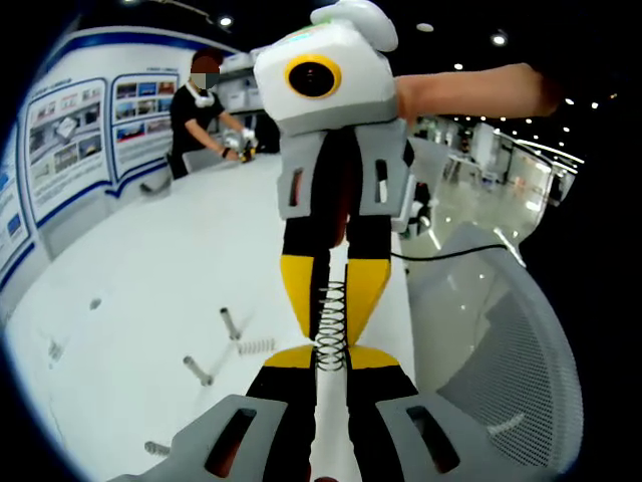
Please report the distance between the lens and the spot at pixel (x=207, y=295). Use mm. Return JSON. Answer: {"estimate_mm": 315}
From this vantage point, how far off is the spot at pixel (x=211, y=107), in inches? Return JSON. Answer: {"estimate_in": 41.4}
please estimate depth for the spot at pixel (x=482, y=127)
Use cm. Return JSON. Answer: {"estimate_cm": 364.4}
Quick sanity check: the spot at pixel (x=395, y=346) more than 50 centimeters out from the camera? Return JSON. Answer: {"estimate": false}
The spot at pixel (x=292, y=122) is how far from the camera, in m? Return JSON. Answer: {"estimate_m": 0.110}
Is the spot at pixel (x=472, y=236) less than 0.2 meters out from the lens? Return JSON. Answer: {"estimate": false}
